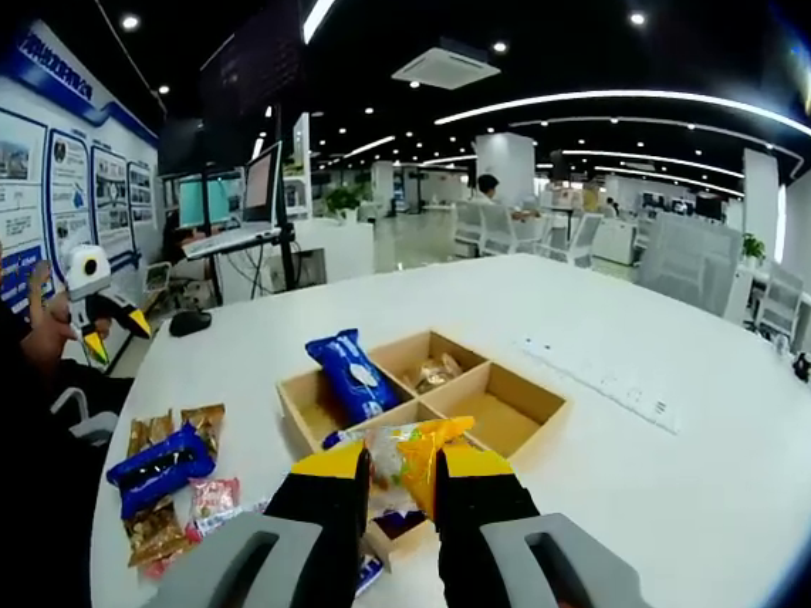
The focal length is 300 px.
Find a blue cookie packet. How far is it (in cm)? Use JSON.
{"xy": [365, 394], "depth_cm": 25.3}
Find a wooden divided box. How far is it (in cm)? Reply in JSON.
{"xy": [513, 411], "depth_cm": 27.8}
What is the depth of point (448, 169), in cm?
491.0
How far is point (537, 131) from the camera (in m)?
4.484
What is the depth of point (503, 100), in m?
3.494
